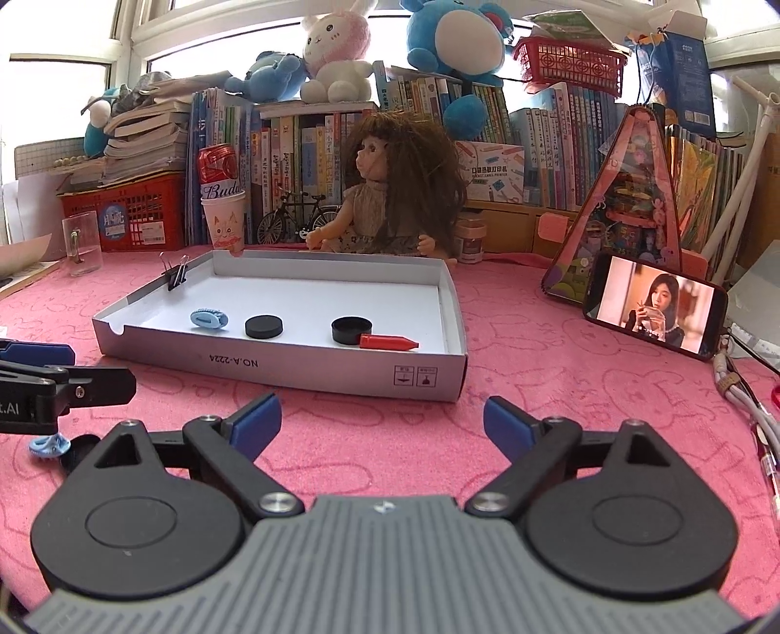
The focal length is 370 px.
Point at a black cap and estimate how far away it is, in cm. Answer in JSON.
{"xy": [351, 331], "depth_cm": 29.6}
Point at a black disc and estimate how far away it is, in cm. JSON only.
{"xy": [264, 325], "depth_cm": 30.1}
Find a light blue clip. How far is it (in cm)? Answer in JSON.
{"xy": [208, 320], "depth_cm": 29.8}
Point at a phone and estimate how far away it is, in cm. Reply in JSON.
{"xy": [652, 307], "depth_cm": 30.8}
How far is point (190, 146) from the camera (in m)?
0.552
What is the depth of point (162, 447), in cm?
7.6
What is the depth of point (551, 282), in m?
0.403
